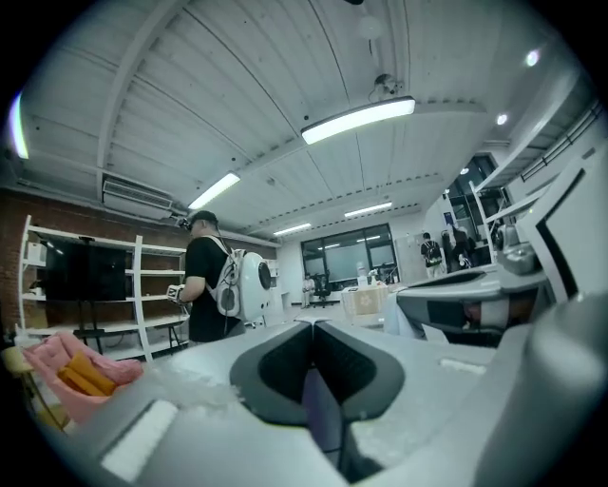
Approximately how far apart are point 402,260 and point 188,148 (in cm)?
531.9

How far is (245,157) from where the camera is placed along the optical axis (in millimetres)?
1722

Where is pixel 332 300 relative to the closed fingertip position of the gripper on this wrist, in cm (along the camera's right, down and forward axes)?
(83.8, 186.6, 472.8)

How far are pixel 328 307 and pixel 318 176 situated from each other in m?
3.787

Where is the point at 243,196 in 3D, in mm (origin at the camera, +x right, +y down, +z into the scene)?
(-1337, -1014, 2689)

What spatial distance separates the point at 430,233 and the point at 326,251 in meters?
3.615

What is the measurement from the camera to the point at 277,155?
165.4 cm

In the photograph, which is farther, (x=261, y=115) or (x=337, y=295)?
(x=337, y=295)

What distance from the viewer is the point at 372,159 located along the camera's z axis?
2039mm

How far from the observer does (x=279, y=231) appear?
162.72 inches

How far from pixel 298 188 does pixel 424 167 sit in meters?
2.603

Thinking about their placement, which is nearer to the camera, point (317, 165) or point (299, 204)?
point (317, 165)

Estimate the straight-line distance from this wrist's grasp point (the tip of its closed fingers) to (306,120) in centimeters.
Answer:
193.0

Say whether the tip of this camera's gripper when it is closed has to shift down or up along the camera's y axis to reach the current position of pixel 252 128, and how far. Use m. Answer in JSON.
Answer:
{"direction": "up", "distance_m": 1.414}

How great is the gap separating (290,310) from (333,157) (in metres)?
4.468

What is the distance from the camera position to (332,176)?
8.064 feet

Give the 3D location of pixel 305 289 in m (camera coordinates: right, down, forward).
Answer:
(-0.128, 1.563, 4.969)

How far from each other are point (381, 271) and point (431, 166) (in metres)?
3.349

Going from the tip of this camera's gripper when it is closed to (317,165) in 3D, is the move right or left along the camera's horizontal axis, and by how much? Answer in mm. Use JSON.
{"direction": "right", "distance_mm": 133}

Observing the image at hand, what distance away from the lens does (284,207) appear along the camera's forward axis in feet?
11.390

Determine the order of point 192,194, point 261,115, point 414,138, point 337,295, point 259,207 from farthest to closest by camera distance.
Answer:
1. point 337,295
2. point 259,207
3. point 192,194
4. point 414,138
5. point 261,115

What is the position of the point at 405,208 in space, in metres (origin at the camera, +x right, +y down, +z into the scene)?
(3.172, -1.228, 4.129)

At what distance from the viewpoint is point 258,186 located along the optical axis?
248.5 centimetres

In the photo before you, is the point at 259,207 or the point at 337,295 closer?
the point at 259,207

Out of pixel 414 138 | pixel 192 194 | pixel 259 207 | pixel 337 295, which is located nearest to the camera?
pixel 414 138

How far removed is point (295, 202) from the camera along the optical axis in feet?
10.686

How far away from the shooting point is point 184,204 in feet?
7.791
